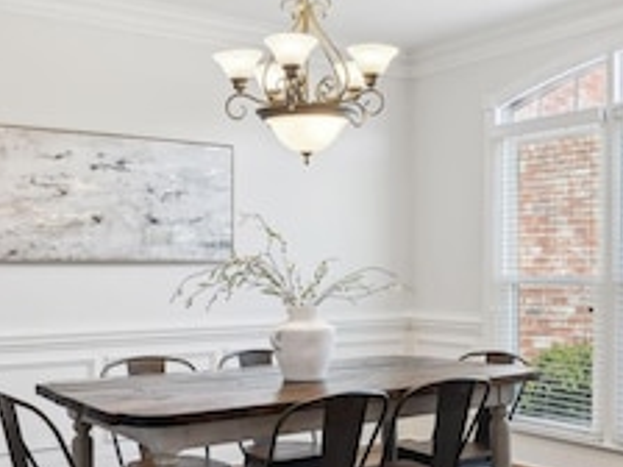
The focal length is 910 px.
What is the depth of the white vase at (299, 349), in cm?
356.1
